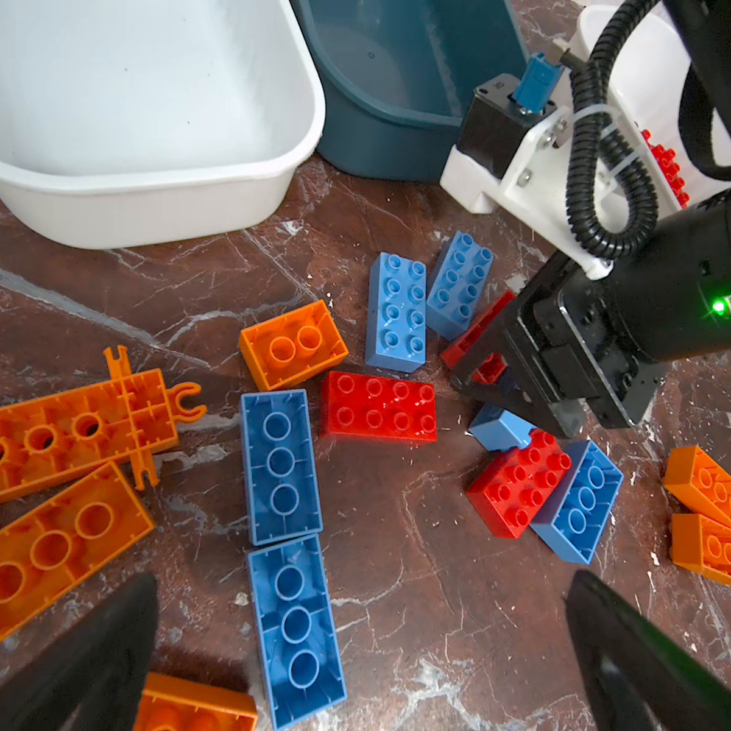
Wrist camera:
### Filling the blank in 'the blue brick at x=287, y=574 is to the ___ of the small orange plastic brick at x=36, y=559', which word makes it false, left or right?
left

### To switch this shot from landscape to portrait, suppose you rotate it a quarter turn to the right, clockwise. Would the blue brick at x=287, y=574 then sit above or below the small orange plastic brick at x=36, y=559?
below

### Relative to the white tub at x=133, y=117, is steering to the left a move toward or away from it?
toward

